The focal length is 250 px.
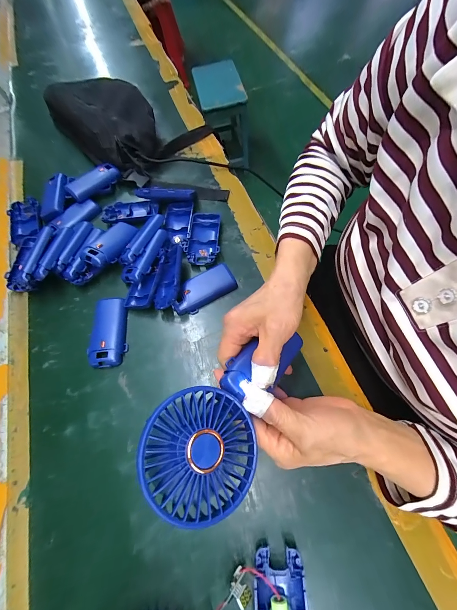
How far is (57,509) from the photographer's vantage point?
26.6cm

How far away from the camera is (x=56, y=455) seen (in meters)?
0.28

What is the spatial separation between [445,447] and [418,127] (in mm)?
256

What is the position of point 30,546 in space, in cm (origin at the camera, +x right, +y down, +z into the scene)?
(-19.7, 24.0, 25.3)

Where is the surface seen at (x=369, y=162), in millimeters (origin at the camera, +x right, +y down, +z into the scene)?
(146, -148, 264)

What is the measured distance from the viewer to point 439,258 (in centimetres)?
18.8

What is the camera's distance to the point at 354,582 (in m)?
0.23

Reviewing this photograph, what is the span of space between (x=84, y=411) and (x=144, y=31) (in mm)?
1070

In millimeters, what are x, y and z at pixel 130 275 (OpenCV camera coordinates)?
(-137, -40, 355)

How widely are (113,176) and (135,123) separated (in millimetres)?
125

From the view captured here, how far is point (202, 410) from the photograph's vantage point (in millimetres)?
193

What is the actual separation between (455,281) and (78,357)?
40.1cm

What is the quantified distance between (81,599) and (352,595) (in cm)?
24.7

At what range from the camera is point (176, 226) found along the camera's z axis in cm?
43.5

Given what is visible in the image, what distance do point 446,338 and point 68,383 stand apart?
395 mm

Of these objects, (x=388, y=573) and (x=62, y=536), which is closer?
(x=388, y=573)

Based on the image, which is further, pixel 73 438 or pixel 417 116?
pixel 73 438

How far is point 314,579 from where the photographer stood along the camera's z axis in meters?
0.23

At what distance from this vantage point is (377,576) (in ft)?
0.75

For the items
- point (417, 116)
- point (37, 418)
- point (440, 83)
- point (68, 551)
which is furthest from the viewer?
point (37, 418)

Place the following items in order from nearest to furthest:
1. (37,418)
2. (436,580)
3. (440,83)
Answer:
1. (440,83)
2. (436,580)
3. (37,418)

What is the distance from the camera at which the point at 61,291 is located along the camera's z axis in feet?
1.24

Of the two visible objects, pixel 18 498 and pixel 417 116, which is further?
pixel 18 498
